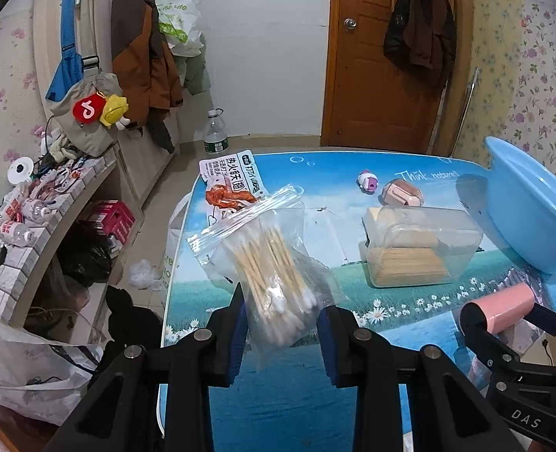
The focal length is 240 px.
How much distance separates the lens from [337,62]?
1.172 meters

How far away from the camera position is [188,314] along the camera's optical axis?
0.515ft

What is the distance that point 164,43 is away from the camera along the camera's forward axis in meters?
0.649

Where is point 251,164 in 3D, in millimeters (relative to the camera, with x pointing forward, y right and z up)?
(303, -34, 81)

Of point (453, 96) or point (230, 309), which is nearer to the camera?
point (230, 309)

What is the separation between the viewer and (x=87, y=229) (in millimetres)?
726

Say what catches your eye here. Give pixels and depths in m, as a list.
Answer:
- table (283, 411): 0.108 m

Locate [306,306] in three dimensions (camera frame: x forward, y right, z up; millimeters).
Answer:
(102, 13, -36)

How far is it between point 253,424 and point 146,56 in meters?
0.996

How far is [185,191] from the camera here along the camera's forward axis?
122.4 centimetres

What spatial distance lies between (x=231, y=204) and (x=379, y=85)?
154.6 cm

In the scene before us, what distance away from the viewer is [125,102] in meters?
0.593

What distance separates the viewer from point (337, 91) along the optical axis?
1.309 m

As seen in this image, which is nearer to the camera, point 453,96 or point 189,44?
point 189,44

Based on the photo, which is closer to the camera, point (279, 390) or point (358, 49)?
point (279, 390)

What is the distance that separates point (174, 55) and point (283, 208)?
1.033 metres

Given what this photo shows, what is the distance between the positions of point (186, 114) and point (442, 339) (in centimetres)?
166.9

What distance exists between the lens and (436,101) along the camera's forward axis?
1280mm
